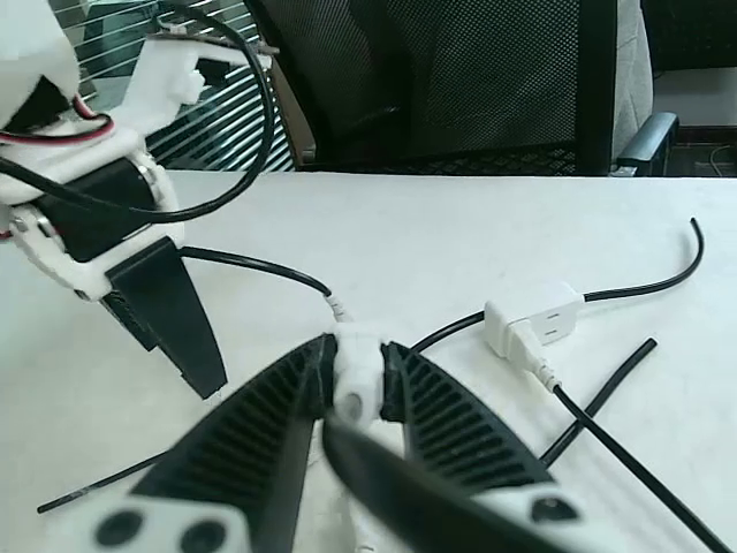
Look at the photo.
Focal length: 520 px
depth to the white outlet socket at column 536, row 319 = 275 mm
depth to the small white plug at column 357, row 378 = 118 mm
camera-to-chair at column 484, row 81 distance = 613 mm
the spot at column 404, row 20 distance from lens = 600 mm
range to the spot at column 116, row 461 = 266 mm
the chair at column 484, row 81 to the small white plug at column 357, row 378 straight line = 571 mm
